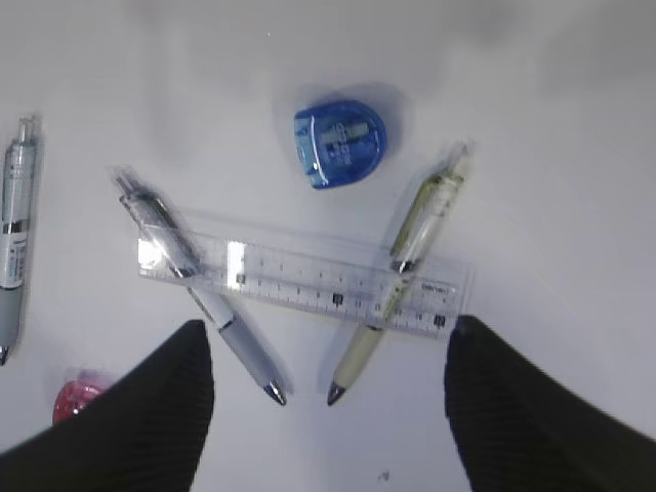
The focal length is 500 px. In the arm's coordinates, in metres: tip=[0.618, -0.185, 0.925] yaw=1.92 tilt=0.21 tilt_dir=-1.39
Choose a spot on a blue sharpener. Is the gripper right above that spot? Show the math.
Blue sharpener: at (340, 135)
Going straight down, the gripper lands at: (375, 176)
Error right in the picture ≈ -0.014 m
Error up in the picture ≈ 0.022 m
Picture right, in the arm's axes = (cos(yaw), sin(yaw)) = (cos(1.92), sin(1.92)) = (-0.342, 0.940)
Picture up, in the arm's axes = (-sin(yaw), cos(yaw)) = (-0.940, -0.342)
Move = error right × picture right + error up × picture up = -0.014 × (-0.342, 0.940) + 0.022 × (-0.940, -0.342) = (-0.016, -0.021) m
Goal = tip + move = (0.618, -0.185) + (-0.016, -0.021) = (0.602, -0.206) m
Distance to move = √((-0.016)² + (-0.021)²) = 0.026 m
Lined up (within 0.02 m)? 0.026 ≥ 0.02, so no
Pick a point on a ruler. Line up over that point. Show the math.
Ruler: at (331, 287)
Going straight down, the gripper lands at: (375, 176)
Error right in the picture ≈ -0.019 m
Error up in the picture ≈ -0.055 m
Picture right, in the arm's axes = (cos(yaw), sin(yaw)) = (cos(1.92), sin(1.92)) = (-0.342, 0.940)
Picture up, in the arm's axes = (-sin(yaw), cos(yaw)) = (-0.940, -0.342)
Move = error right × picture right + error up × picture up = -0.019 × (-0.342, 0.940) + (-0.055) × (-0.940, -0.342) = (0.058, 0.001) m
Goal = tip + move = (0.618, -0.185) + (0.058, 0.001) = (0.676, -0.184) m
Distance to move = √(0.058² + 0.001²) = 0.058 m
Already lined up (within 0.02 m)? 0.058 ≥ 0.02, so no
